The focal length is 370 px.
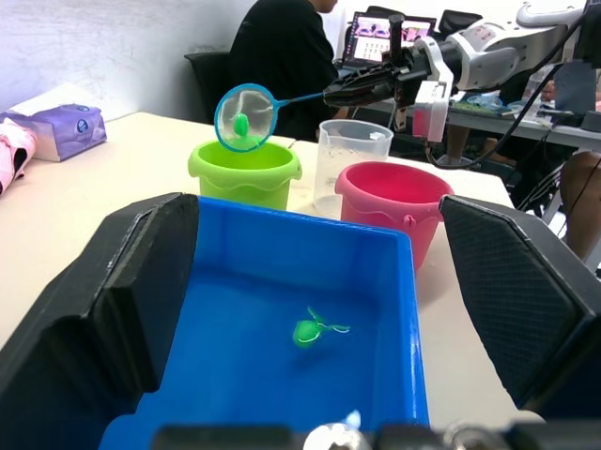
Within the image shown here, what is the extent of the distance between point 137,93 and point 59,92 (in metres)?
0.191

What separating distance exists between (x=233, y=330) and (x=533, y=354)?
0.221 meters

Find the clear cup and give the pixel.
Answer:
[332, 161]

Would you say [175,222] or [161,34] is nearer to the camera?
[175,222]

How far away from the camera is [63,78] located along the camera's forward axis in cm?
64.2

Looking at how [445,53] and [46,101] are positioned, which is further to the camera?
[46,101]

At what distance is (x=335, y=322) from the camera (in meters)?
0.273

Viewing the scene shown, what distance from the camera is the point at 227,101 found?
1.155ft

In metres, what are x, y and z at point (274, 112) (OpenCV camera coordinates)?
(-0.023, -0.110, 0.364)

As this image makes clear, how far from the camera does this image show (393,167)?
34.1 centimetres

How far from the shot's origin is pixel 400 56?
1.170 feet

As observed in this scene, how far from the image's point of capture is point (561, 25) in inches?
13.01

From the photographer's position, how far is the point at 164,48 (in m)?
0.845

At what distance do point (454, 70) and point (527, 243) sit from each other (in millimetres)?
344

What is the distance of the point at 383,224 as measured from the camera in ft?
1.033

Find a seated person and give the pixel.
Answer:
[281,56]

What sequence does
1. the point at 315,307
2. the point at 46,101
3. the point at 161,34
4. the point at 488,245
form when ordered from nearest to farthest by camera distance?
the point at 488,245
the point at 315,307
the point at 46,101
the point at 161,34

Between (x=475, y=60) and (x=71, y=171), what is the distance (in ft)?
1.744

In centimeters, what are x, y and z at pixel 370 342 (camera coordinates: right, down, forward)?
(5.1, 8.5, 25.8)
